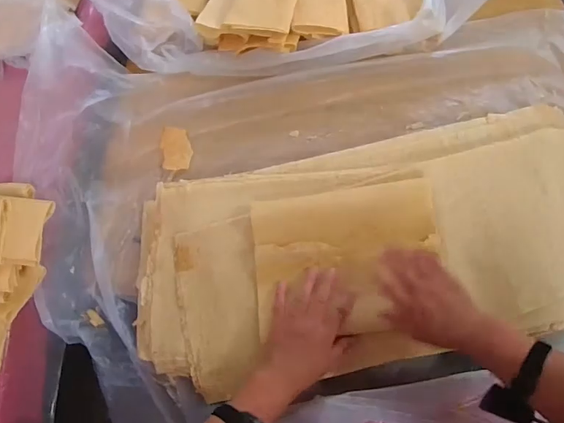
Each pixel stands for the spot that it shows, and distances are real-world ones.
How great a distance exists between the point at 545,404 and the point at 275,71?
674 mm

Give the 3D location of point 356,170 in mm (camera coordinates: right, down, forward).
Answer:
(111, -60, 663)

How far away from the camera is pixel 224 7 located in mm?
781

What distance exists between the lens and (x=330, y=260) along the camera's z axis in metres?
0.608

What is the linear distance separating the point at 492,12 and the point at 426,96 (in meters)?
0.255

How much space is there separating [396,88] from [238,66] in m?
0.290

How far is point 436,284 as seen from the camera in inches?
19.32

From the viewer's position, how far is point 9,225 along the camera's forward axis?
565 mm

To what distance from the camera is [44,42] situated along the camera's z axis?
2.080ft

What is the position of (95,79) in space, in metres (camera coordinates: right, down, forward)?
(-0.320, -0.218, 0.693)

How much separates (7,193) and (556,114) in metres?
0.934

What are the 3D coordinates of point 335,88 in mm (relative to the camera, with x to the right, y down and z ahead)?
(96, -217, 767)

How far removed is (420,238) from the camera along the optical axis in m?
0.594

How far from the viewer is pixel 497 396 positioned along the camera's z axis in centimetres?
48.3

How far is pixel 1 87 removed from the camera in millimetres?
765

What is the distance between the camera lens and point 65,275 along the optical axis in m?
0.703
